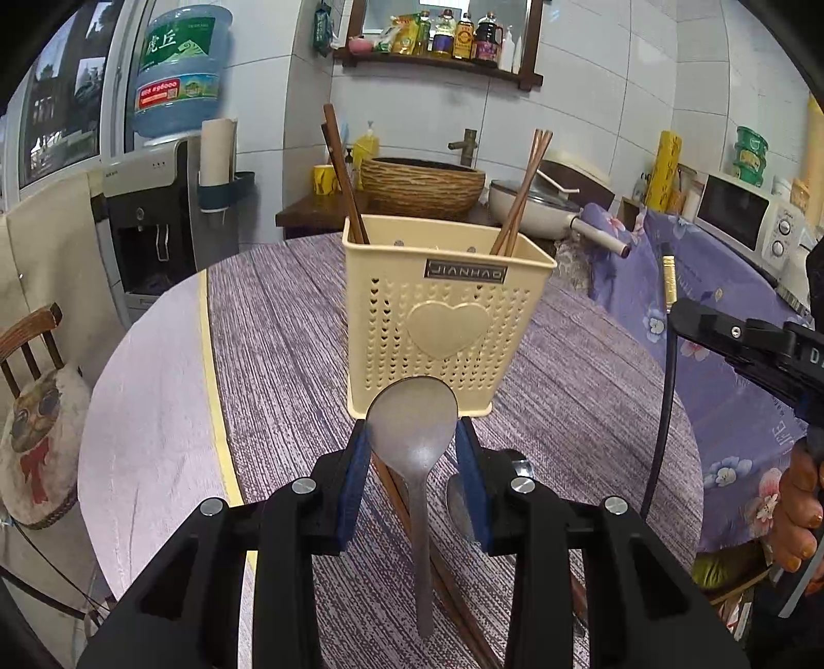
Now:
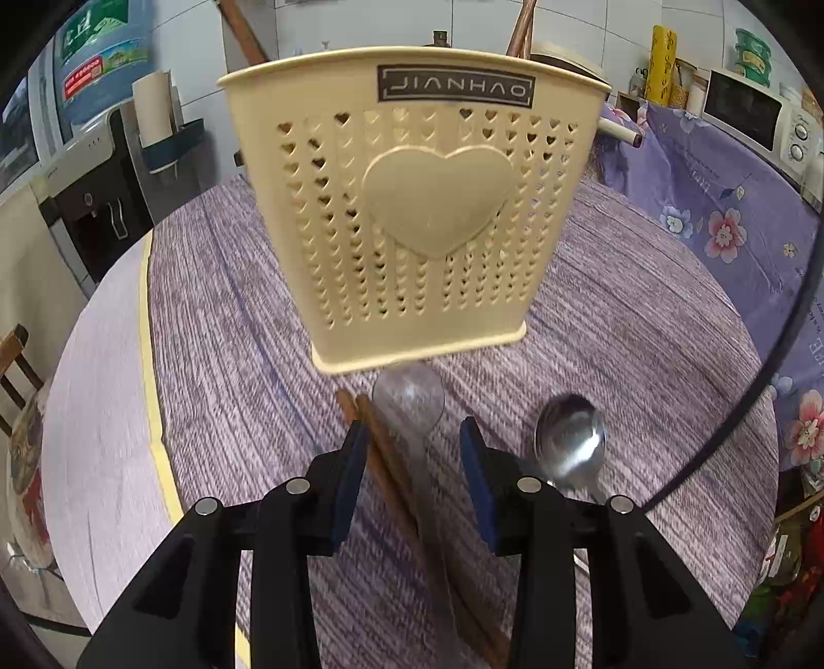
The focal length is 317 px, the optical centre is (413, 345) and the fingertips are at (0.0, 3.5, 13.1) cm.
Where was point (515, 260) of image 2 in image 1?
[486, 364]
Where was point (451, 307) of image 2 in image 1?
[443, 388]
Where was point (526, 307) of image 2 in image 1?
[492, 394]
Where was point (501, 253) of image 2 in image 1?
[477, 360]
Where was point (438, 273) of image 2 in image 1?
[438, 367]
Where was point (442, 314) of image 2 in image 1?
[437, 391]
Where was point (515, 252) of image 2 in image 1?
[485, 360]
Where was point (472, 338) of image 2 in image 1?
[454, 410]
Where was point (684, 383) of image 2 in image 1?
[609, 456]
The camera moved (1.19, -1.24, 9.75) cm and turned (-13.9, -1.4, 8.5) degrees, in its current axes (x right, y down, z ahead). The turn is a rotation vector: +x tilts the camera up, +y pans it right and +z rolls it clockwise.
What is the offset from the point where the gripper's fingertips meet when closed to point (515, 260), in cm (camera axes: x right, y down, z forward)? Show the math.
Match in image 1: (486, 364)
Lens distortion: too large to triangulate
Depth by eye: about 14.1 cm
Right of the camera: about 4.9 cm
Down from the camera: about -4.1 cm
Offset = (right, down, depth) - fingertips = (4.9, -4.1, 14.1) - (0.0, 3.5, 13.1) = (4.9, -7.6, 1.0) cm
Between the fingers? no
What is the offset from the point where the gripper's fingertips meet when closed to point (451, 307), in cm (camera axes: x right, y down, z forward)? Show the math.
Match in image 1: (443, 388)
Lens distortion: small
Without the rotation = (443, 388) rotated by (13.9, 1.4, -8.5) degrees = (451, 305)
Parallax in y = 305 - 307 = -2 px, too small to triangulate
Depth by eye: about 15.6 cm
Right of the camera = (x - centre x) * depth / focal length = (451 - 413) * 15.6 / 317 = 1.9 cm
Down from the camera = (y - centre y) * depth / focal length = (307 - 345) * 15.6 / 317 = -1.9 cm
Offset = (right, down, depth) - fingertips = (1.9, -1.9, 15.6) - (0.0, 3.5, 13.1) = (1.9, -5.4, 2.5) cm
Between the fingers? no
